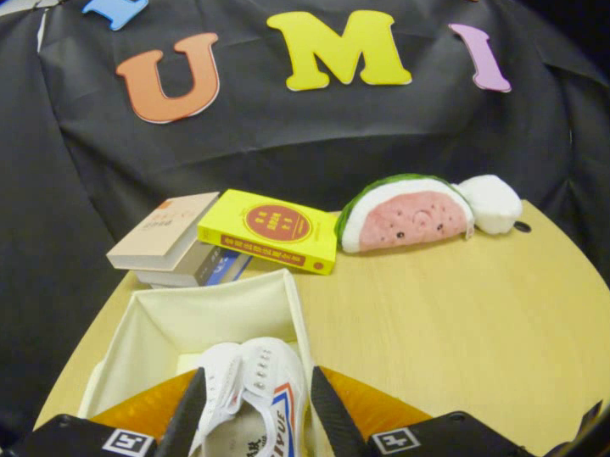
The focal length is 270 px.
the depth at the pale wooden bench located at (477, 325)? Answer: about 32.6 centimeters
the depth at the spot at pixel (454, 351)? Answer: about 29.6 centimeters
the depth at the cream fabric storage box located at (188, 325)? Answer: about 28.8 centimeters
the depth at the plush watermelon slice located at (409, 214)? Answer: about 48.7 centimeters
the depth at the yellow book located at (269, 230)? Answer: about 49.2 centimeters
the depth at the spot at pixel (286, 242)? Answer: about 47.4 centimeters
